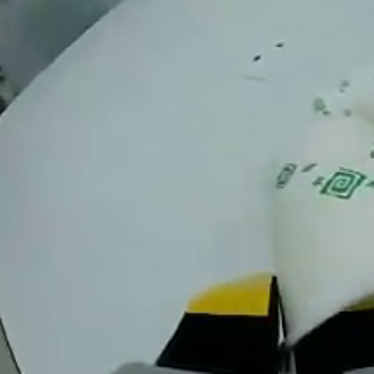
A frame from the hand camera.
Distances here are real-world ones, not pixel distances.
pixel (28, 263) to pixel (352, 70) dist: 46.3 centimeters
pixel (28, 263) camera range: 45.5 centimeters
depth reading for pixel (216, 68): 47.5 centimeters
